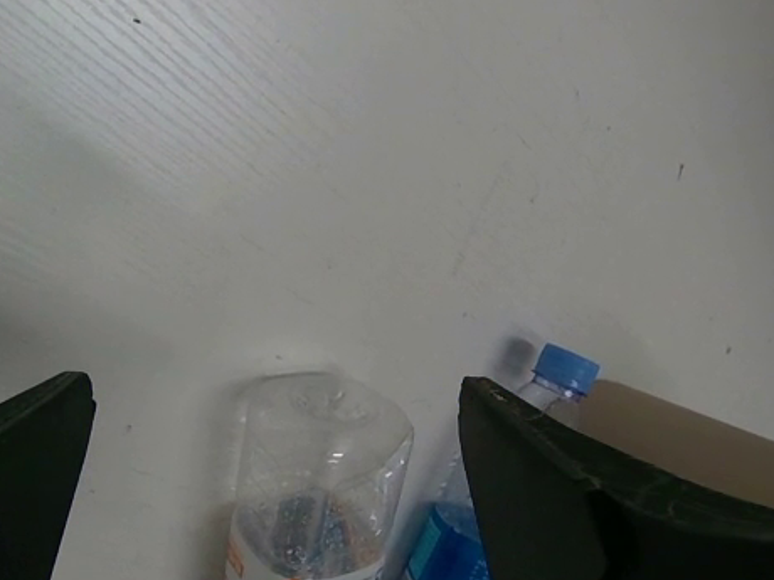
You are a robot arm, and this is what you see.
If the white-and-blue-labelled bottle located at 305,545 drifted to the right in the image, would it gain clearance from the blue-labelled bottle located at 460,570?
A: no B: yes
A: no
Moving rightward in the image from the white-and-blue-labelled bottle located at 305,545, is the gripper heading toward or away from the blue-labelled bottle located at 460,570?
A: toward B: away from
A: toward
